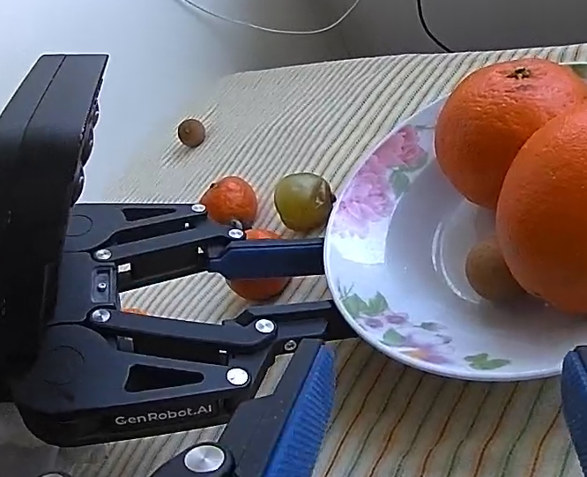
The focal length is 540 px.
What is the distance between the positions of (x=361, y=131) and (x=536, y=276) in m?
0.22

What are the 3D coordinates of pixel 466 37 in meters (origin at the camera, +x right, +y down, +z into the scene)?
(0.192, -0.234, 0.572)

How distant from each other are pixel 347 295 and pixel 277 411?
11.8 cm

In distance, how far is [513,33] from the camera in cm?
52.9

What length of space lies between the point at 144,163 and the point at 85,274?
35.3 centimetres

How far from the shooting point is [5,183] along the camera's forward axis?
13.0cm

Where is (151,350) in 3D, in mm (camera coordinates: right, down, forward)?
(-52, 39, 188)

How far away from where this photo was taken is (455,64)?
361mm

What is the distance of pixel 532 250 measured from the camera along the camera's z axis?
15.4 cm

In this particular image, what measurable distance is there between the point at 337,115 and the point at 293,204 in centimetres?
11.5

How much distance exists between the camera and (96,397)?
15.8 centimetres

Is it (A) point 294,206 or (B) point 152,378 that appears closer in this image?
(B) point 152,378

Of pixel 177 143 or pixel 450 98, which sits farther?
pixel 177 143

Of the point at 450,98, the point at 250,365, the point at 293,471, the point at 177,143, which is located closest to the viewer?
the point at 293,471

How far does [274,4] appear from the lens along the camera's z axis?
2.121ft

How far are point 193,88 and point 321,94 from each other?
22.1 centimetres

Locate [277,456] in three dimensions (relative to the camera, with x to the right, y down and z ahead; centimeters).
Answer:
(-0.4, 3.6, 8.6)

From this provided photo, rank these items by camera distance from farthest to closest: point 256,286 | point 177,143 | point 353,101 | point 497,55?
1. point 177,143
2. point 353,101
3. point 497,55
4. point 256,286

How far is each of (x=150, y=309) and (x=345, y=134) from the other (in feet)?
0.57

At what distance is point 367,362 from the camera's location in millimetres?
223

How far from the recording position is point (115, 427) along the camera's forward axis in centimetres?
16.1

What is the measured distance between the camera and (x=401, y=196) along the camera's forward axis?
0.26 metres

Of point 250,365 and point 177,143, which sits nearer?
point 250,365
